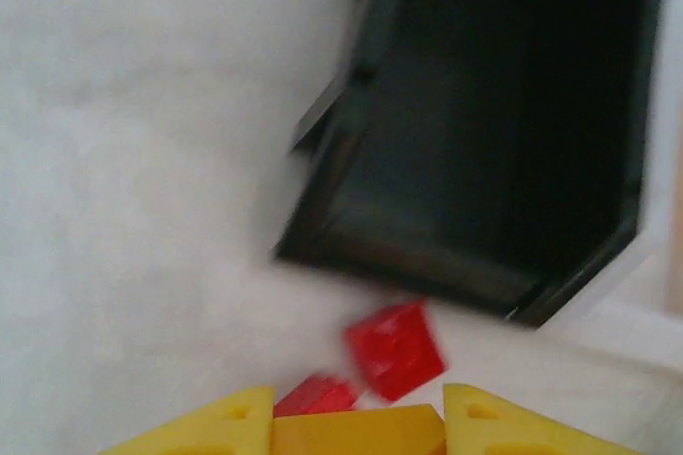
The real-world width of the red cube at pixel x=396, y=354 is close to 3 cm.
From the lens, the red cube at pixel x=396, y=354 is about 21 cm away.
